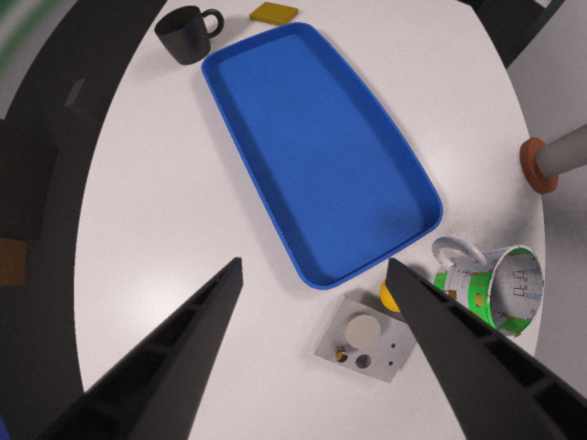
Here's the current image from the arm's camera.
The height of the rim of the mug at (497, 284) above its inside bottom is 10 centimeters.
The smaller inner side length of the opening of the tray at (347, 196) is 16 centimeters.
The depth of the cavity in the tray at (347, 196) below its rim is 2 centimeters.
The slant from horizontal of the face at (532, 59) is 90 degrees.
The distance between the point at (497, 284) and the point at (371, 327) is 15 centimeters.
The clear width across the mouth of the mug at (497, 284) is 7 centimeters.
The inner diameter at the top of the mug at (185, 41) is 7 centimeters.
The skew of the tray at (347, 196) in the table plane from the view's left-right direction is 63 degrees.
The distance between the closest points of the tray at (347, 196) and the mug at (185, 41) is 3 centimeters.
